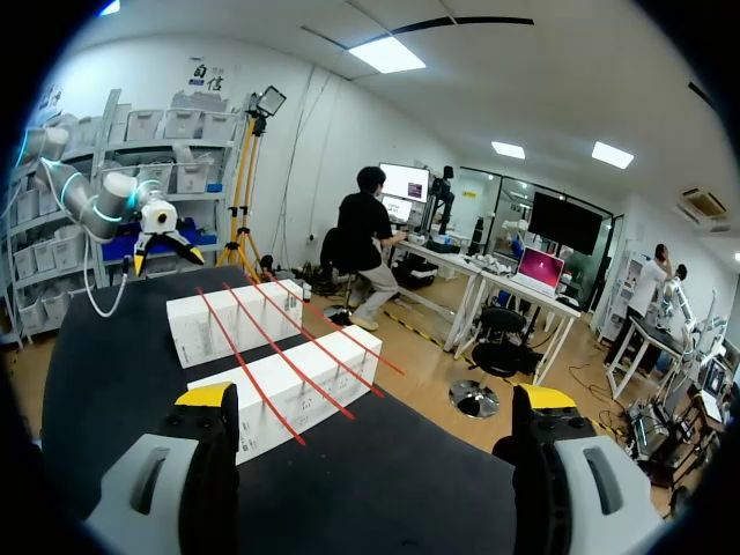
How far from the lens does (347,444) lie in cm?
29.1

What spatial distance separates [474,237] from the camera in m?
4.769

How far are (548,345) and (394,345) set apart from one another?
79.58 inches

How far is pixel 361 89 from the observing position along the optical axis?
2.638 meters

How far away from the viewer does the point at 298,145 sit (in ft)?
7.861

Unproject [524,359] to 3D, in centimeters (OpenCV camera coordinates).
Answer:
(137.2, 70.7, 188.3)

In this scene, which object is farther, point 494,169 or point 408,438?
point 494,169

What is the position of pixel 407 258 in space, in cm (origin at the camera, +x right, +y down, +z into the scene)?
(42.0, -32.6, 325.3)

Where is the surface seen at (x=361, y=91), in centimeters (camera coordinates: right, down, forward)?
(-21.0, -267.9, 265.4)

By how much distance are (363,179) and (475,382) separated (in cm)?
173.5

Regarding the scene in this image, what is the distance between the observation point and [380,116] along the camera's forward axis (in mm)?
3122

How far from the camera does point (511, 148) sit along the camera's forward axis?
11.351ft

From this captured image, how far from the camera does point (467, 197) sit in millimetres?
5553

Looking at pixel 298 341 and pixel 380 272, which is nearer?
pixel 298 341

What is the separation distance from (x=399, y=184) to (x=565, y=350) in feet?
9.319

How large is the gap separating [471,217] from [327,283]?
440.5 cm

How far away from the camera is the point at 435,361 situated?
1800 millimetres

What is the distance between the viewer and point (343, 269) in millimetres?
1932

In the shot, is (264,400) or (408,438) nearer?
(264,400)

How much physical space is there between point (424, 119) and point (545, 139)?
2103mm

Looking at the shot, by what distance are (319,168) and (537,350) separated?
132.59 inches

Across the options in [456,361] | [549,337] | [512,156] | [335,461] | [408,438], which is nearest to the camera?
[335,461]

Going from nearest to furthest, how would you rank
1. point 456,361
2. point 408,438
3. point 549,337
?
1. point 408,438
2. point 456,361
3. point 549,337
